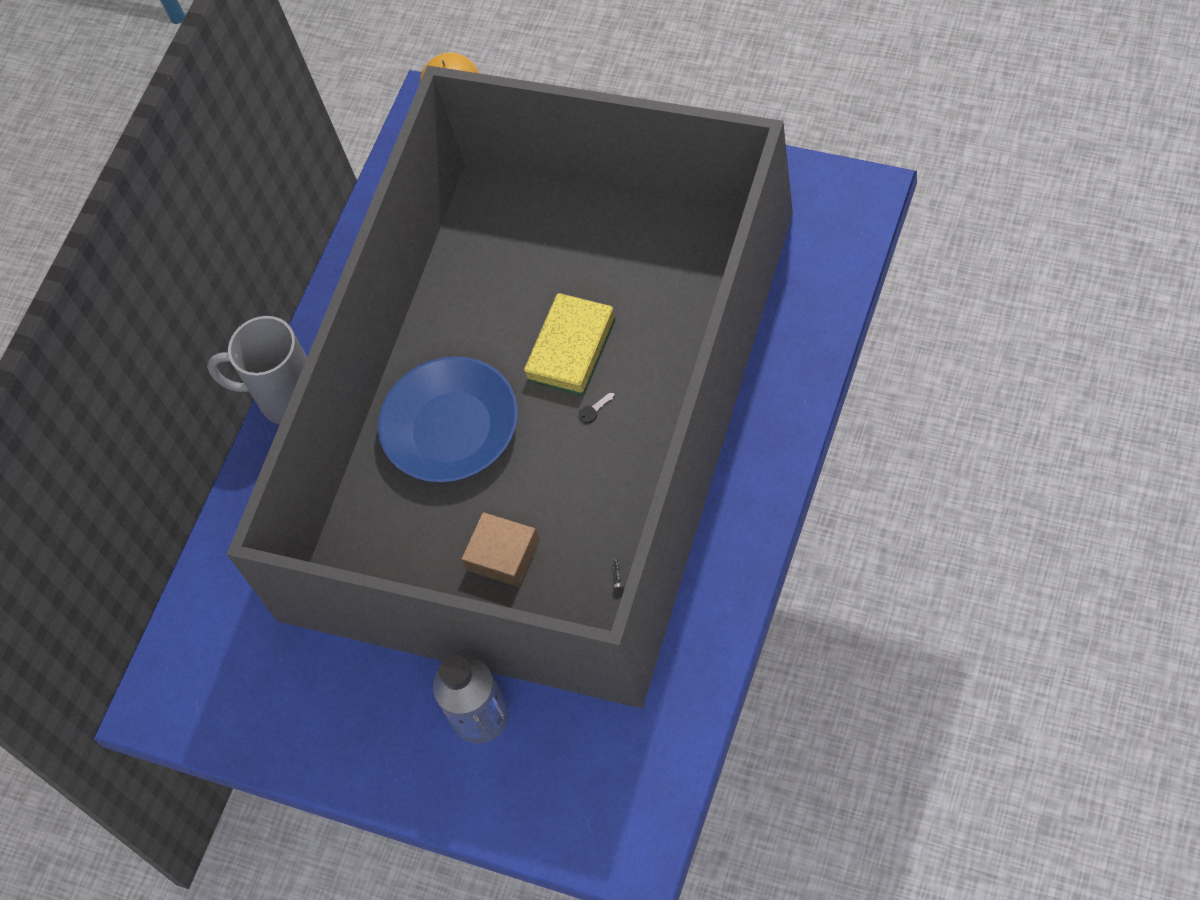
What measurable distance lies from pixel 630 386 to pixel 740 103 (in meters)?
1.193

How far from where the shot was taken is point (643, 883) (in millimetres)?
1864

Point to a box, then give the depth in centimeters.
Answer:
[500, 549], 201.2 centimeters

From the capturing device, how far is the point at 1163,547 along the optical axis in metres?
2.726

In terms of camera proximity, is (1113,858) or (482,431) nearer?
(482,431)

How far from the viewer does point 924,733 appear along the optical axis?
8.704ft

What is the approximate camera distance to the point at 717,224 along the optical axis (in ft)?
7.191

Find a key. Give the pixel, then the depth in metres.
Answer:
[594,409], 2.102 metres

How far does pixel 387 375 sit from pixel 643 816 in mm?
582

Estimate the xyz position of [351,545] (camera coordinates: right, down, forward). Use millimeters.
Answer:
(-262, 101, 2072)

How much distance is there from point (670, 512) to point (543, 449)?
0.808 ft

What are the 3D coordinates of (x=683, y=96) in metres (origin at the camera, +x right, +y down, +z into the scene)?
(0.136, -0.577, 3.204)

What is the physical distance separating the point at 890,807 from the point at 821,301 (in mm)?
813

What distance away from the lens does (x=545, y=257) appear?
220.5 cm

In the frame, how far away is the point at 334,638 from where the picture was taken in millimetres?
2029

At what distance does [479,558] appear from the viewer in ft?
6.598

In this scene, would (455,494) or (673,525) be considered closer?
(673,525)

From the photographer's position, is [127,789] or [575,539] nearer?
[575,539]

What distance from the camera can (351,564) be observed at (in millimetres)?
2062
